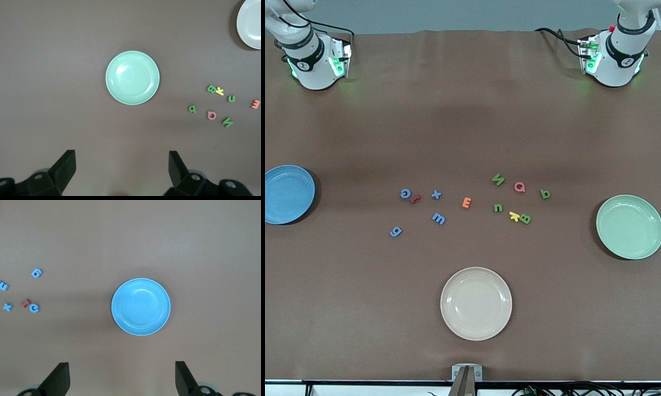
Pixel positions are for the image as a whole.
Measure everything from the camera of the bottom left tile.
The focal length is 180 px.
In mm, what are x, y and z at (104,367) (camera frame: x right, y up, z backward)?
(-96, -261, -675)

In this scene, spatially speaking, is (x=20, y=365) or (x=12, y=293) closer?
(x=12, y=293)

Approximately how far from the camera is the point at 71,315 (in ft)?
2.122

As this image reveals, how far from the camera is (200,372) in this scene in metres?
0.659

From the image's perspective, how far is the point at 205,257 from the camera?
59.0 centimetres

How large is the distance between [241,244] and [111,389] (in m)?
0.694

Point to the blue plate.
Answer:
(141,306)

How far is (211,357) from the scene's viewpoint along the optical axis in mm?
647

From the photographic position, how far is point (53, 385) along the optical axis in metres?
0.120

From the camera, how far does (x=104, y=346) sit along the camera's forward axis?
661mm

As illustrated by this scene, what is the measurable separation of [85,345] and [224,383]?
538 millimetres

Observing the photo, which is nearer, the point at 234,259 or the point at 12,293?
the point at 234,259

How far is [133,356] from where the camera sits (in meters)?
0.662

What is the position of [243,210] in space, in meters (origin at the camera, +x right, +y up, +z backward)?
(0.358, 0.278, -0.559)

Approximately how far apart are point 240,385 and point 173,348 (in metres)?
0.297

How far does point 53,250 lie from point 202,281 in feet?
1.687

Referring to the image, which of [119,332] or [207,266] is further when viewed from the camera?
[119,332]

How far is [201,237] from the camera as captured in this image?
580 mm
